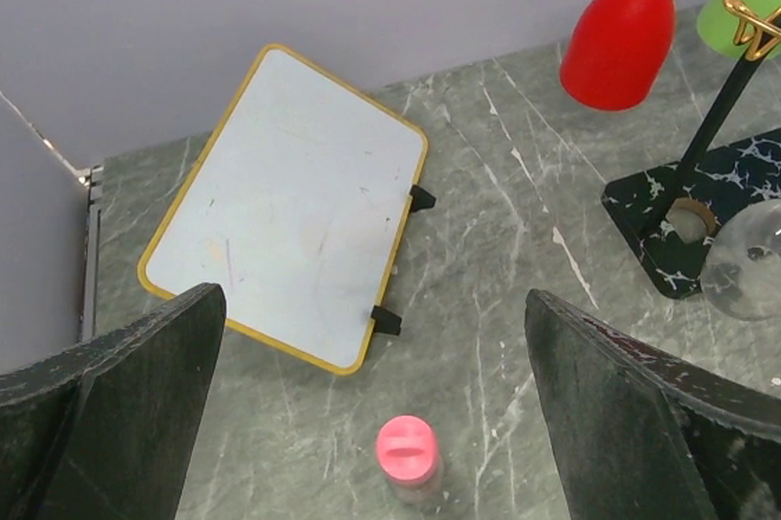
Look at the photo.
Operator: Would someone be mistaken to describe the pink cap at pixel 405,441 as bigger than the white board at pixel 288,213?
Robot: Yes.
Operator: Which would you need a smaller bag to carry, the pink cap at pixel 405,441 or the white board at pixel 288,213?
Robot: The pink cap.
